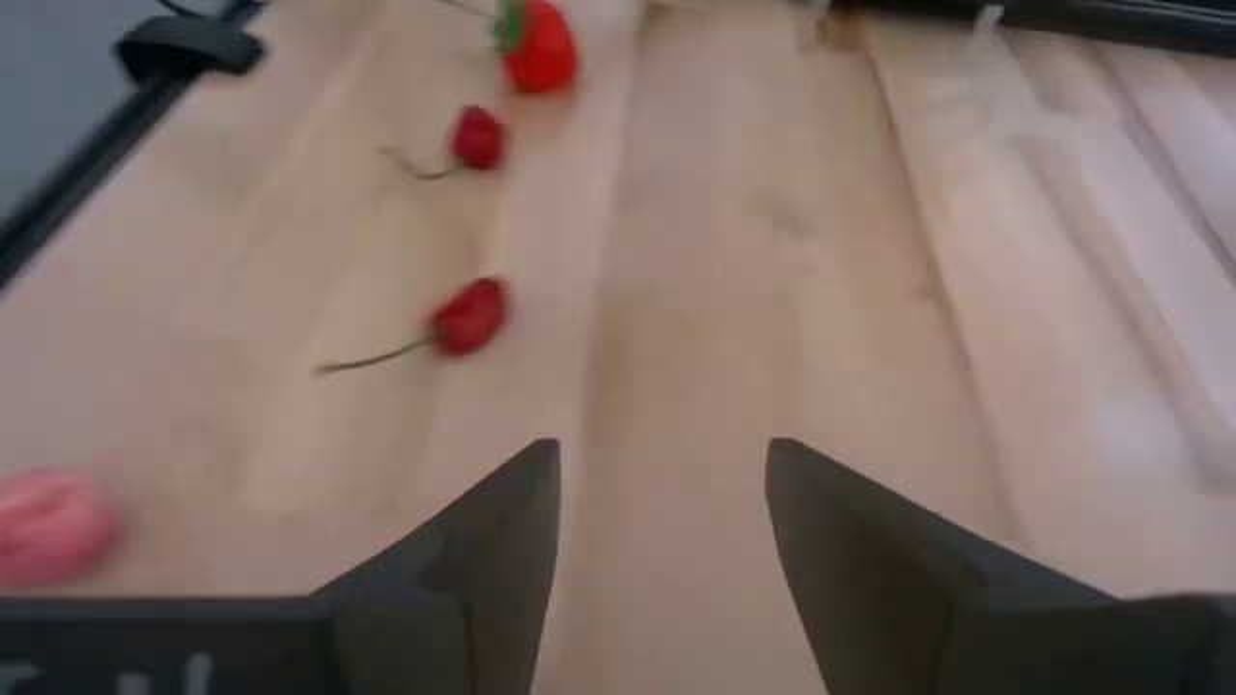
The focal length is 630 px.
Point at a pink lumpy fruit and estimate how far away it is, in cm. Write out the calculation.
Location: (58, 510)
Opposite edges: (59, 470), (59, 582)
Span in pixels = 582 - 470 = 112 px
Real span ≈ 2.7 cm
Depth = focal length · real span / span in pixels = 630 · 2.7 / 112 = 15.2 cm
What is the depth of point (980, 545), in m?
0.07
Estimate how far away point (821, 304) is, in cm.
24.0
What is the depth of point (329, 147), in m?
0.27
